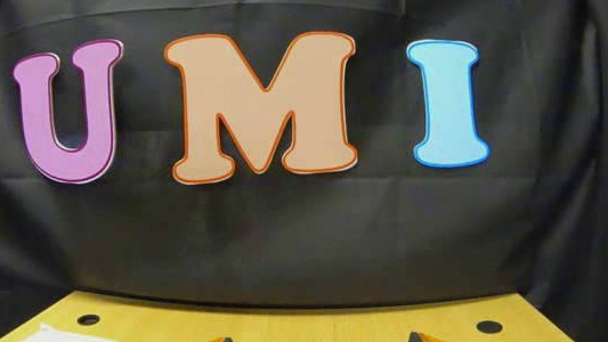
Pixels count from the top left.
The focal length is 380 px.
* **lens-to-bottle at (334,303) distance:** no bottle visible
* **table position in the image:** (315,331)
